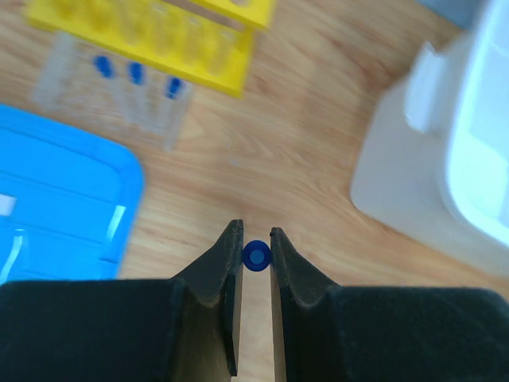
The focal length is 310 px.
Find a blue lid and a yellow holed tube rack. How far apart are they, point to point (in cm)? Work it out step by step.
Blue lid: at (257, 255), depth ≈ 12.5 cm
Yellow holed tube rack: at (124, 27), depth ≈ 30.5 cm
Difference in the image plane ≈ 23.2 cm
Depth difference = 30.5 − 12.5 = 18.0 cm
Straight-line distance = √(difference in the image plane² + depth difference²) = √(23.2² + 18.0²) = 29.4 cm
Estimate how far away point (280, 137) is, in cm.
39.1
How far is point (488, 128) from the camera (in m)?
0.447
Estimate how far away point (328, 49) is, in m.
0.424
